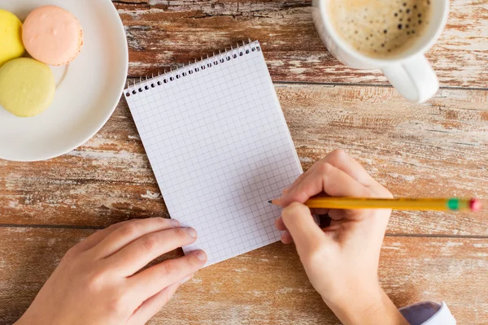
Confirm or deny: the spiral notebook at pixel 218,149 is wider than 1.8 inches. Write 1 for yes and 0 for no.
1
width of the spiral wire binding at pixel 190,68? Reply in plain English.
The width of the spiral wire binding at pixel 190,68 is 0.9 centimetres.
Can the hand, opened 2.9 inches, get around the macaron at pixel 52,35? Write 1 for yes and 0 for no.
1
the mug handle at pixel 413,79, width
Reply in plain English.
For the mug handle at pixel 413,79, the width is 3.0 centimetres.
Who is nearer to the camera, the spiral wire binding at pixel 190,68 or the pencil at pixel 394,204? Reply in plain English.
Weighing the spiral wire binding at pixel 190,68 against the pencil at pixel 394,204 for camera distance, the nearer is the pencil.
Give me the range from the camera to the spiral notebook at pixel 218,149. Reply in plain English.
Looking through the camera, the spiral notebook at pixel 218,149 is about 53.4 centimetres away.
